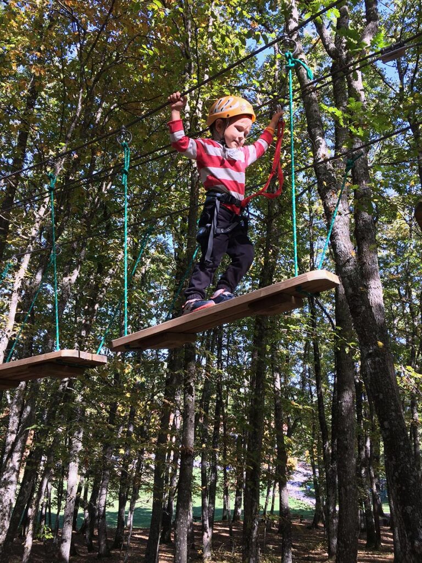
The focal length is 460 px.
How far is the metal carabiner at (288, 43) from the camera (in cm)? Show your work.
Opposite edges: (295, 33), (295, 56)
Actual span: about 16.6 cm
Span in the image = 56 - 33 = 23 px
Distance from the camera = focal length * actual span / span in the image = 460 * 16.6 / 23 = 332.0 cm
